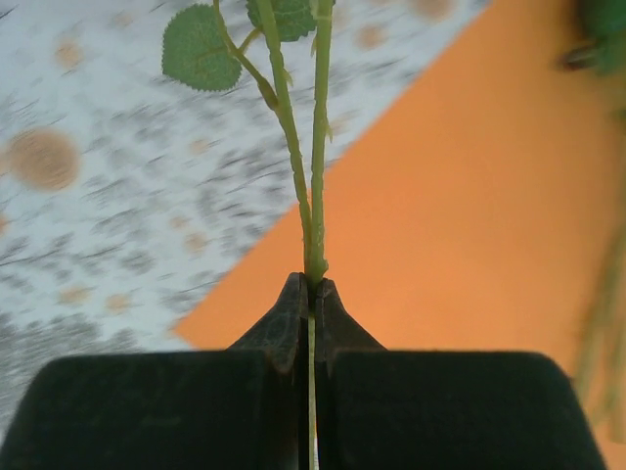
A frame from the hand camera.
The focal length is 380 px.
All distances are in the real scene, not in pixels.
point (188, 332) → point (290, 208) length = 120 mm
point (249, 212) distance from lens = 281 mm
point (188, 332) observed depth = 286 mm
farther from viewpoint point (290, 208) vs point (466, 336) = point (466, 336)
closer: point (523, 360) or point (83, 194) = point (523, 360)
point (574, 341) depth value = 376 mm
